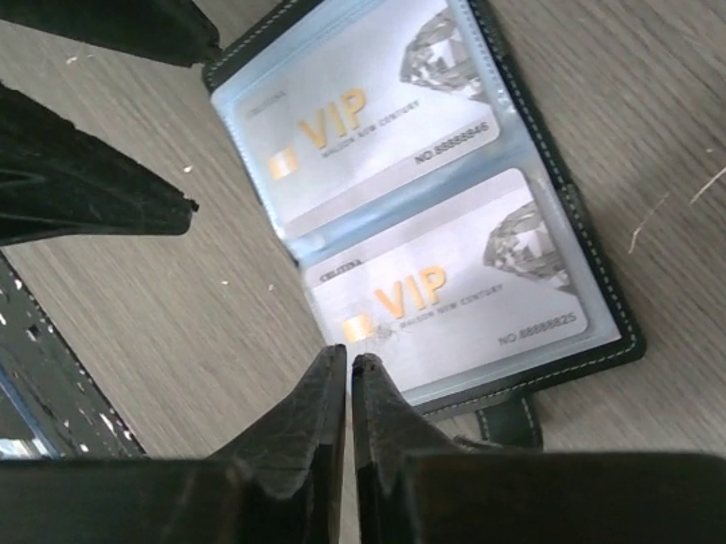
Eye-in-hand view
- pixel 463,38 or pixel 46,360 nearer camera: Pixel 463,38.
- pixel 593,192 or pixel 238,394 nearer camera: Pixel 593,192.
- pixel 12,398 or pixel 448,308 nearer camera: Pixel 448,308.
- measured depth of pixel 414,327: 198 mm.
